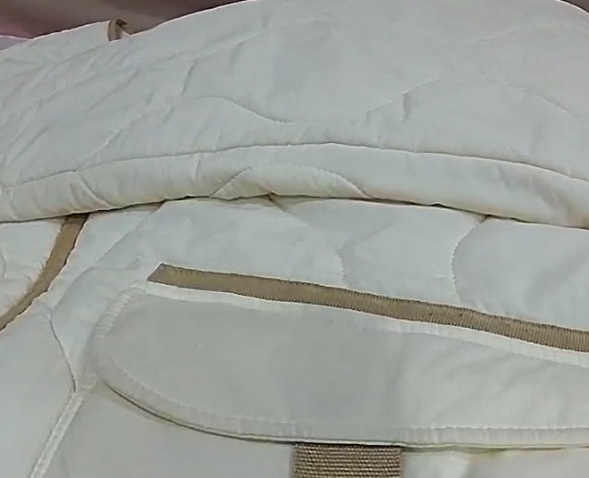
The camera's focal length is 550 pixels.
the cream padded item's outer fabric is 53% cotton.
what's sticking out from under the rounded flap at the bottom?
a tan woven strap

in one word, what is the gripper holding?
nothing

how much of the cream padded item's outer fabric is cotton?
its outer fabric is 53% cotton.

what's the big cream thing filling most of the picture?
it looks like a quilted jacket.

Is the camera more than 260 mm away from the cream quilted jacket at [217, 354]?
no

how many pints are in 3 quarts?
6 pints

